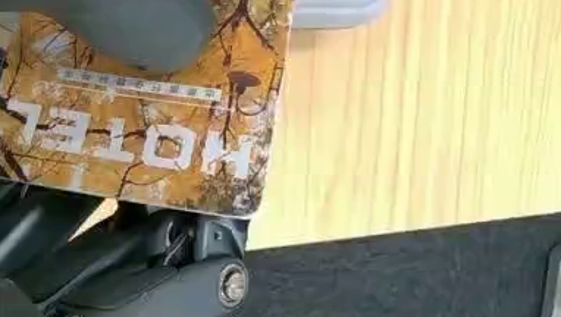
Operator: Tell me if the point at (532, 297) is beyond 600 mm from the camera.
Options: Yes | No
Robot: Yes
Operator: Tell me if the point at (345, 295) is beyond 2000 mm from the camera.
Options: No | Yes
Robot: No
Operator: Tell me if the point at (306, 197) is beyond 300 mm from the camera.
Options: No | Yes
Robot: No
